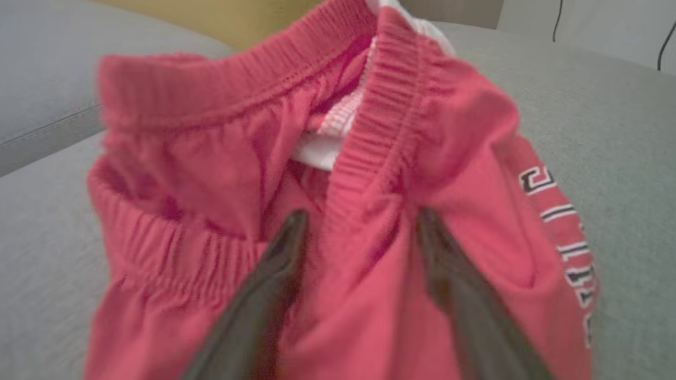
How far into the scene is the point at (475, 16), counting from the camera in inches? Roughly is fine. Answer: 24 in
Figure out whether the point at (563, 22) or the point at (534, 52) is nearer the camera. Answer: the point at (534, 52)
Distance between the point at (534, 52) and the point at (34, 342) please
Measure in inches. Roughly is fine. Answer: 19 in
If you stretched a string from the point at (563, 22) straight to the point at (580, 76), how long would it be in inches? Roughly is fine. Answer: 17 in
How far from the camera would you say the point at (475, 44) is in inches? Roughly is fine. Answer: 15 in
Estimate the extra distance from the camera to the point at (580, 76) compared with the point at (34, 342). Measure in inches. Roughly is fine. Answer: 8 in
